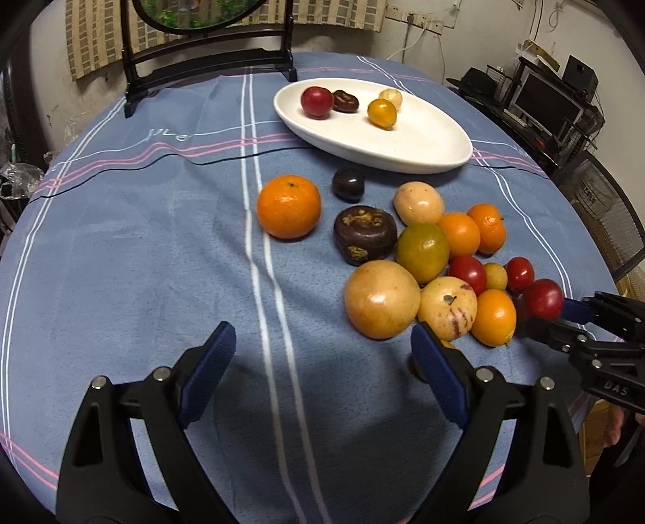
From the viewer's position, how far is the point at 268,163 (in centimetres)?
22.9

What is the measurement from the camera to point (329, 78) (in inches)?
12.74

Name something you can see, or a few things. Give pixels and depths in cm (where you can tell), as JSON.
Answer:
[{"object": "white oval plate", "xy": [423, 141], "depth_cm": 28.6}, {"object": "dark wooden stand", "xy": [209, 60], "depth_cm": 35.6}, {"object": "red plum", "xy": [542, 300]}, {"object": "dark brown fruit", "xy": [365, 233], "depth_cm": 16.1}]

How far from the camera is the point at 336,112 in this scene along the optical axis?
301 mm

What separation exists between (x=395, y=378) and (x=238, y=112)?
350 millimetres

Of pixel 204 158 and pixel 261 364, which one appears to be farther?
pixel 204 158

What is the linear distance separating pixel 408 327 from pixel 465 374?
0.078 meters

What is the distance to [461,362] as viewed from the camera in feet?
0.250

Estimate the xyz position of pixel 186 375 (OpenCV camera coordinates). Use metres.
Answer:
(-0.046, 0.041, 0.068)

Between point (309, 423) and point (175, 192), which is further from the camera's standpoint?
point (175, 192)

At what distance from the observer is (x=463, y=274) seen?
0.500 ft

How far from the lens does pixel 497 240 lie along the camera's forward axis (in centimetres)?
17.4

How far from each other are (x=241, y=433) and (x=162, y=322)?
84 millimetres

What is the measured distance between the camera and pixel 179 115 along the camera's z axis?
28.4cm

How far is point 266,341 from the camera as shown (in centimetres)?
13.5

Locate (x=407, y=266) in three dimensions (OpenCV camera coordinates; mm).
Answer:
(56, 7, 156)

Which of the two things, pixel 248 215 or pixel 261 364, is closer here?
pixel 261 364

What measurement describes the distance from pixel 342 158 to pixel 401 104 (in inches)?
7.31
